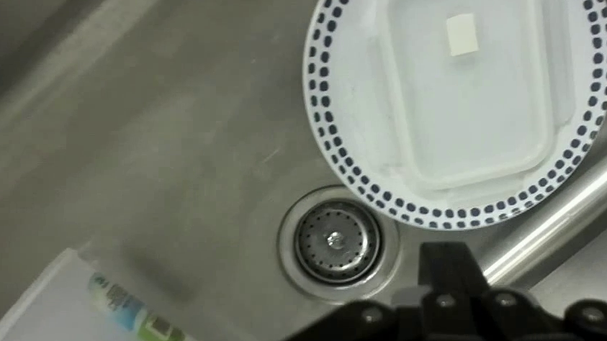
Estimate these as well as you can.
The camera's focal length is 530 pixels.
**What's the actual width across the drain @ (338, 237)?
1: 0.052 m 2: 0.079 m**
2: 0.079 m

**Work out how far the drain @ (338, 237) is from the camera's viewpoint.
1: 0.249 m 2: 0.695 m 3: 0.351 m 4: 0.494 m**
4: 0.494 m

